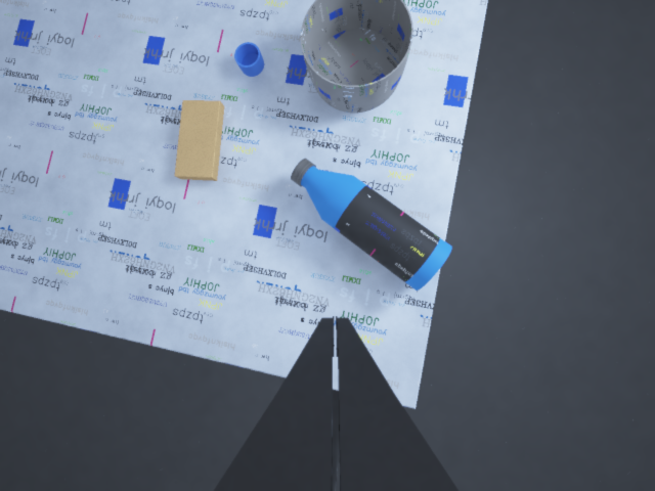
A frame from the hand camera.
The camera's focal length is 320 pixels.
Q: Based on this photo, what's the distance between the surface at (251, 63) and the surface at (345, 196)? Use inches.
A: 9.1
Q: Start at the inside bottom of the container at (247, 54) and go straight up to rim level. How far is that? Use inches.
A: 0.7
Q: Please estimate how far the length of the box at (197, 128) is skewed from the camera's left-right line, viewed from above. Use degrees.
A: 86
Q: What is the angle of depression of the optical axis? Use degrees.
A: 83
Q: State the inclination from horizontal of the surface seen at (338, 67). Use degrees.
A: 0
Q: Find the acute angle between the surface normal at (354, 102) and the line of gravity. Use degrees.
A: 86
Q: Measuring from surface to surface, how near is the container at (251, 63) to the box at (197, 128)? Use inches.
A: 1.9
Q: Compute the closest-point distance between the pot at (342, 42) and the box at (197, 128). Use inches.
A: 4.6
